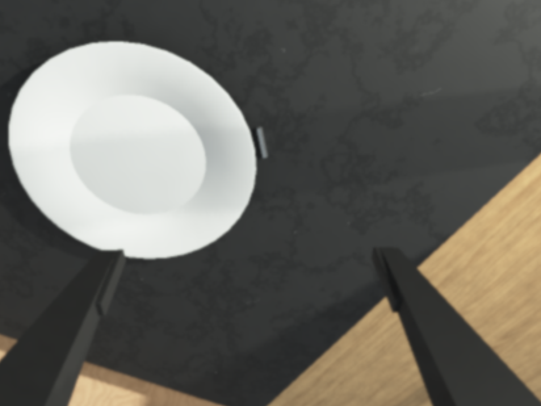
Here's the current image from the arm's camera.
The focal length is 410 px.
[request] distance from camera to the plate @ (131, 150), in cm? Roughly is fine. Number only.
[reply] 40
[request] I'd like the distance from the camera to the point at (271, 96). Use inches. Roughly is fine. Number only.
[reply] 15
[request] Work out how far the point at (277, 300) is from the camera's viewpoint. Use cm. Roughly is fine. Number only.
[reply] 53
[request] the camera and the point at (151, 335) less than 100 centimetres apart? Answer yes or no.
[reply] Yes
